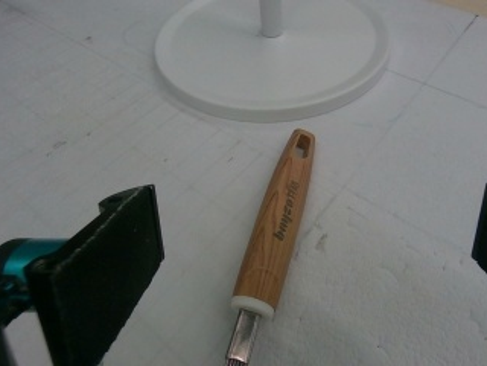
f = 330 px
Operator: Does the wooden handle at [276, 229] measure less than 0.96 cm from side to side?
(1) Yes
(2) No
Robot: 2
